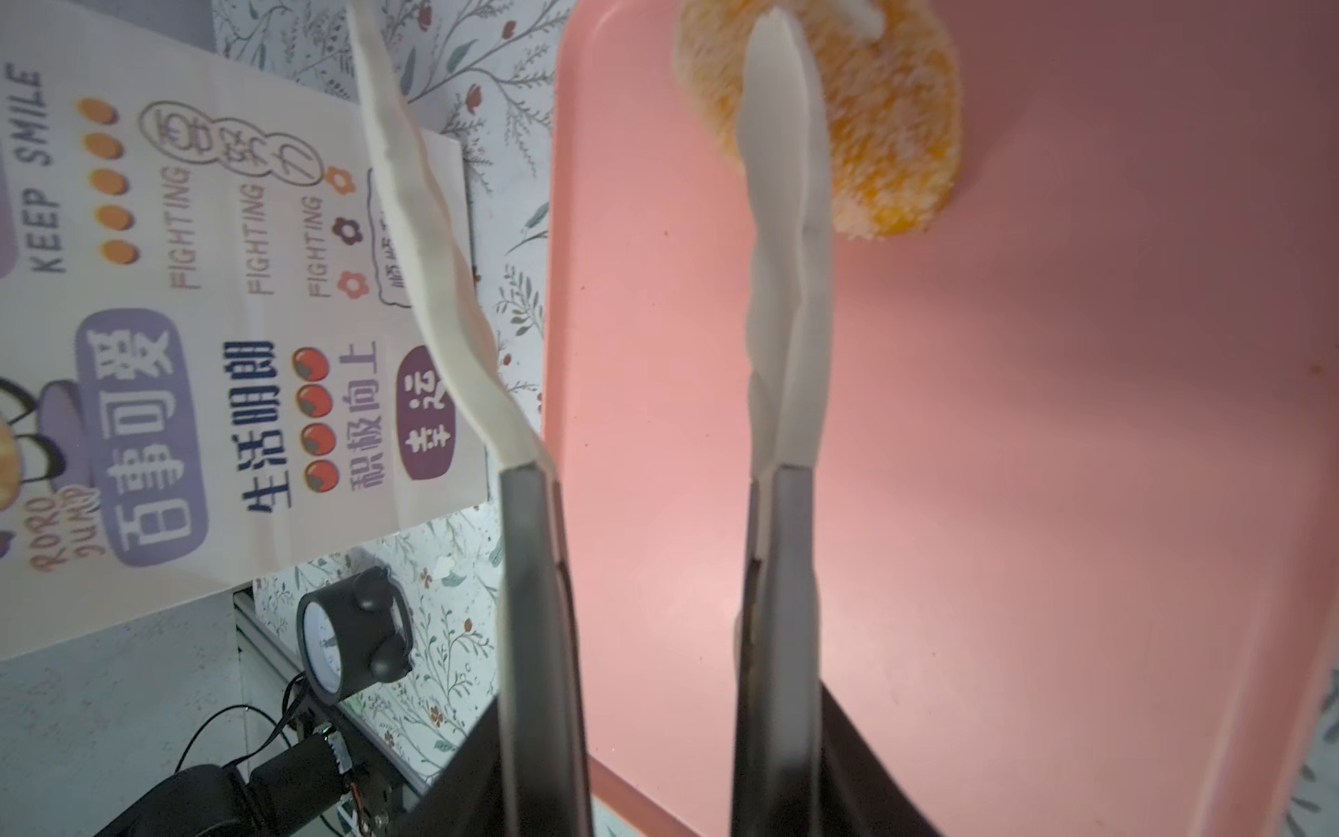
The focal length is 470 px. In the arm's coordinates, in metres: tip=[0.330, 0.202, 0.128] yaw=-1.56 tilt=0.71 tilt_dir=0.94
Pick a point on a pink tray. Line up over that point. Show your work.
Pink tray: at (1076, 545)
Going straight down, the gripper lands at: (816, 525)
Gap right in the picture ≈ 0.077 m
Gap up in the picture ≈ 0.008 m (measured parallel to the ground, though from here the point appears below the landing spot)
Picture right, in the arm's axes = (cos(yaw), sin(yaw)) = (cos(-1.56), sin(-1.56)) = (0.011, -1.000)
Picture up, in the arm's axes = (-sin(yaw), cos(yaw)) = (1.000, 0.011)
Move = gap right · picture right + gap up · picture up = 0.077 · (0.011, -1.000) + 0.008 · (1.000, 0.011) = (0.009, -0.077) m
Goal = tip + move = (0.330, 0.202) + (0.009, -0.077) = (0.339, 0.125) m
Distance to move = √(0.009² + (-0.077)²) = 0.078 m
Already lined up (within 0.02 m)? 0.078 ≥ 0.02, so no
